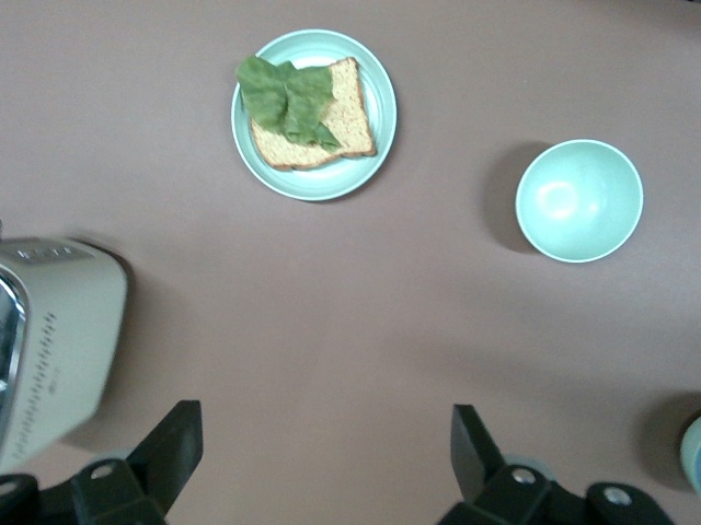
1. Of the spot at pixel (x=124, y=475) and the spot at pixel (x=443, y=467), which lies nearer to the camera?
The spot at pixel (x=124, y=475).
2. What's the z-distance of the spot at pixel (x=133, y=303) from the camera?
576 millimetres.
3. Is the spot at pixel (x=57, y=277) further away from the camera than the spot at pixel (x=573, y=346)?
No.
4. Quick one: depth of the spot at pixel (x=564, y=33)?
496 millimetres.
5. So how far away from us is the spot at pixel (x=498, y=44) in this picture?
503 millimetres.
6. How far apart are the spot at pixel (x=133, y=303) and the spot at pixel (x=498, y=44) in real space, point to point?
575 millimetres.
7. How far is the spot at pixel (x=443, y=467) away from the spot at pixel (x=57, y=277)?
519 millimetres.
8. What's the distance between the spot at pixel (x=124, y=475) and the spot at pixel (x=573, y=346)?
547 millimetres.
